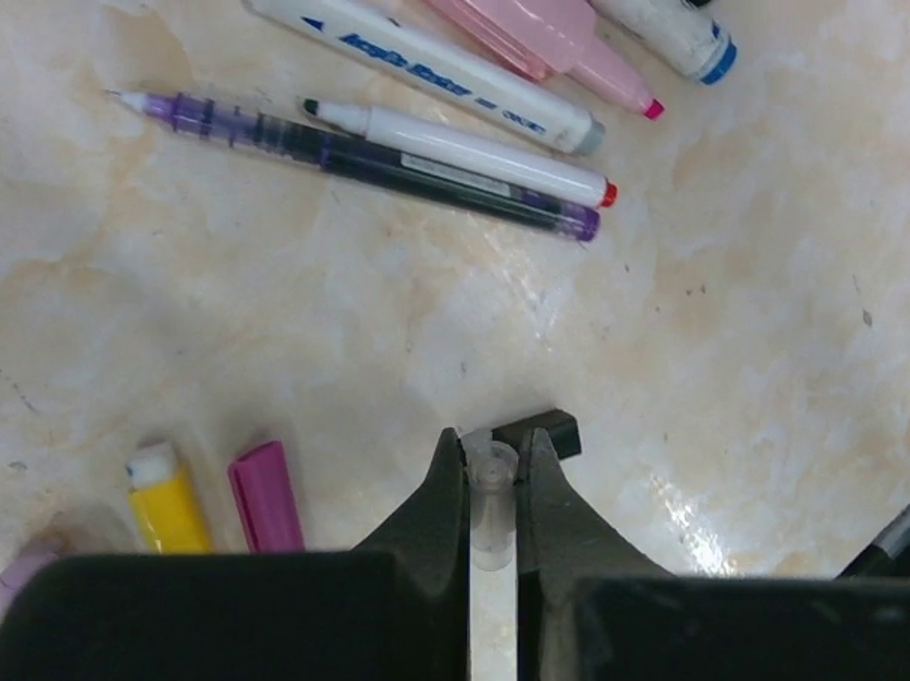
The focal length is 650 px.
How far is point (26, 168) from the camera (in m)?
0.14
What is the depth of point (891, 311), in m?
0.24
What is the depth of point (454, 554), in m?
0.08
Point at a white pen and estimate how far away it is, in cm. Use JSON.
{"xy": [391, 128], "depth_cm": 16.0}
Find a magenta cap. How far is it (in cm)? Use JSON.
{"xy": [259, 471], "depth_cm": 16.2}
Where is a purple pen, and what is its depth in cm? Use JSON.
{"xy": [352, 158], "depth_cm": 15.8}
